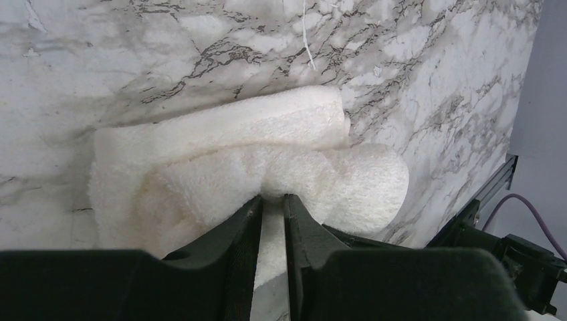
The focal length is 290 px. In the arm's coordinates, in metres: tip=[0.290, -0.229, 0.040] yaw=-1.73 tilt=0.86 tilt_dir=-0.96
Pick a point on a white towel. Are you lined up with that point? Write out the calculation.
White towel: pixel (267, 154)
Where the gripper would land if lowered straight down: (272, 200)
Offset right in the picture ≈ 0.000 m
Offset up in the picture ≈ 0.024 m
Picture right, in the arm's axes = (cos(yaw), sin(yaw)) = (cos(-1.73), sin(-1.73)) = (-0.159, -0.987)
Picture up, in the arm's axes = (-sin(yaw), cos(yaw)) = (0.987, -0.159)
Move = offset right · picture right + offset up · picture up = 0.000 · (-0.159, -0.987) + 0.024 · (0.987, -0.159) = (0.024, -0.004) m
Goal = tip + move = (0.290, -0.229) + (0.024, -0.004) = (0.314, -0.233) m
Distance to move = √(0.024² + (-0.004)²) = 0.024 m
Lined up (within 0.02 m)? 0.024 ≥ 0.02, so no
